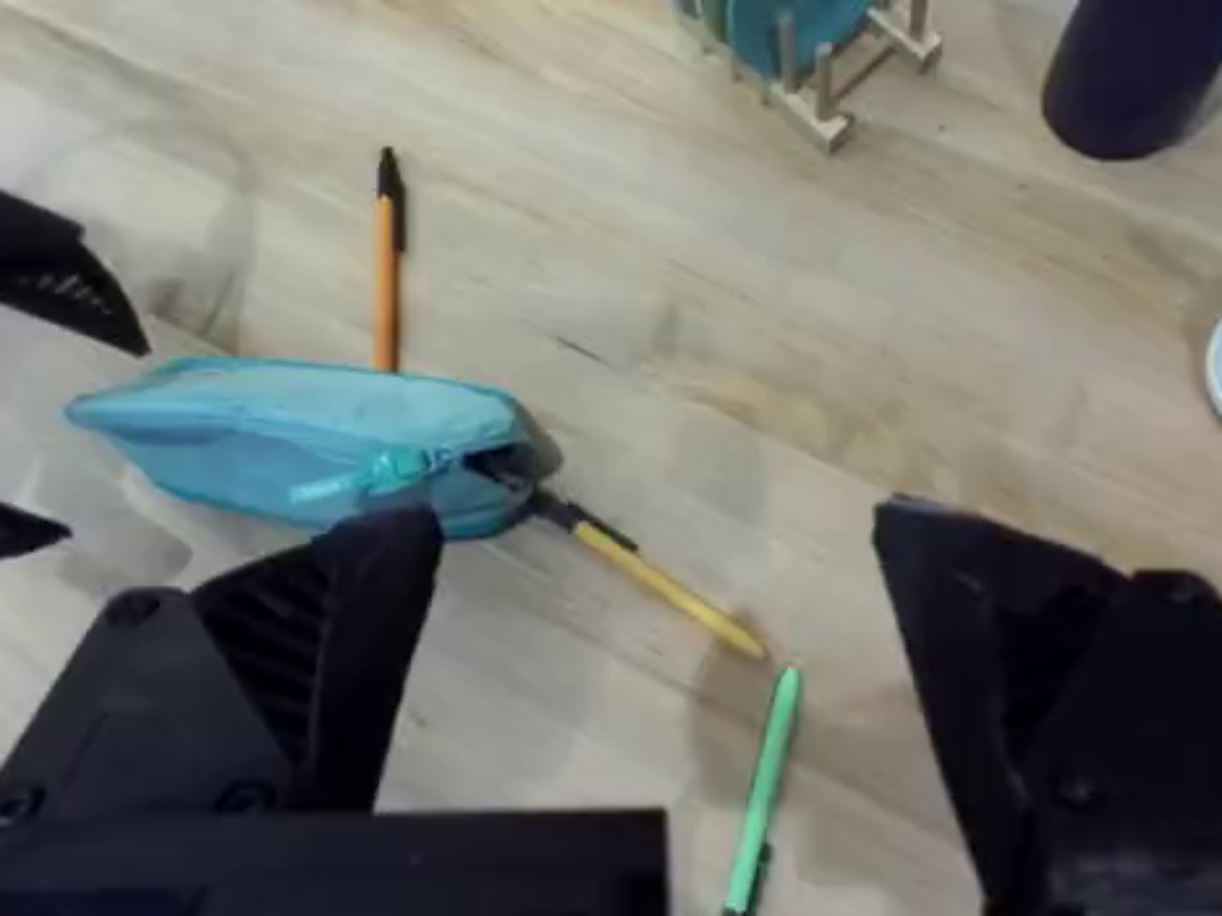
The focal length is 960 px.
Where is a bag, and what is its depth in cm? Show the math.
Pixel: (294, 443)
Edge pixels: (75, 423), (539, 467)
Apparent size = √((539 − 75)² + (467 − 423)²) = 466 px
Actual size ≈ 22.3 cm
Depth = focal length × actual size / apparent size = 960 × 22.3 / 466 = 45.9 cm
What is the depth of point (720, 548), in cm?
48.4
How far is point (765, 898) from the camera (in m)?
0.45
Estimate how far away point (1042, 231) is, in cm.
49.2
